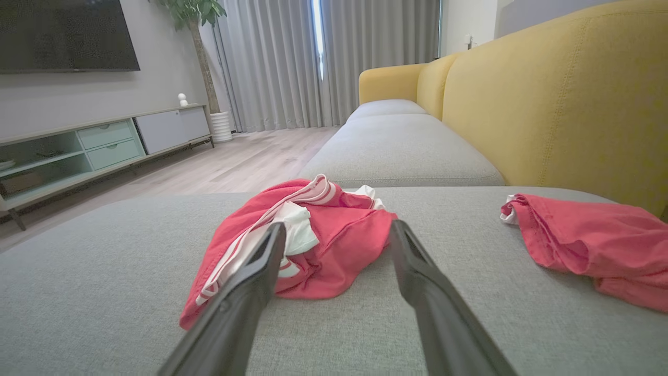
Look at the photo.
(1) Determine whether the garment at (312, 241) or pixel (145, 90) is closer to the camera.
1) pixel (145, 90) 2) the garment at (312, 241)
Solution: 2
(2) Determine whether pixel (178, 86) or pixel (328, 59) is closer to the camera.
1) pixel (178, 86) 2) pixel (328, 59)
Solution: 1
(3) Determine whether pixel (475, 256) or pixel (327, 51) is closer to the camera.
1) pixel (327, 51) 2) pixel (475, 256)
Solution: 2
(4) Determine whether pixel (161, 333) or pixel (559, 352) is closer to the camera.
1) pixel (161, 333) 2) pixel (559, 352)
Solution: 2
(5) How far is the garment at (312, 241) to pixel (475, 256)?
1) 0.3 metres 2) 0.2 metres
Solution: 2
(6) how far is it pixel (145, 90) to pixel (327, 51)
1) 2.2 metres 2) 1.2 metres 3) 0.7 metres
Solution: 1
